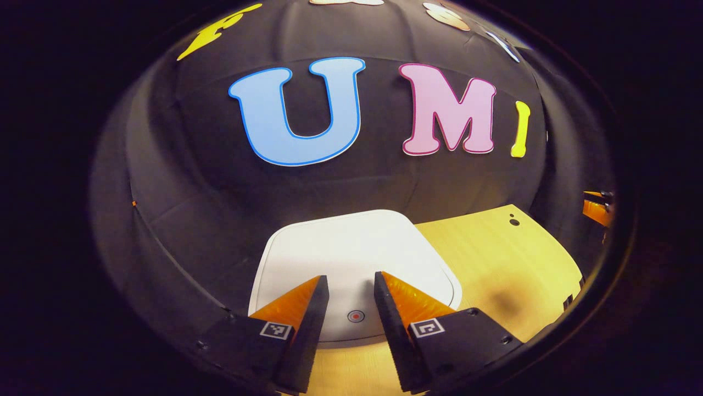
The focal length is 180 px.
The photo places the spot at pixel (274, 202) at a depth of 493 mm.
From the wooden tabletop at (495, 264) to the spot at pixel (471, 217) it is 288 mm.
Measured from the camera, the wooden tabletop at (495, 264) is 415 mm away.
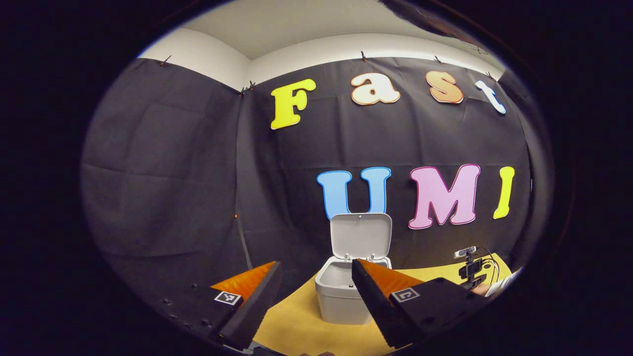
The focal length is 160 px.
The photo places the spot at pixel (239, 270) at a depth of 687 mm.
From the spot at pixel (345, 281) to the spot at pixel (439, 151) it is 721 mm.
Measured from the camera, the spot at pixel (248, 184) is 826 mm away.
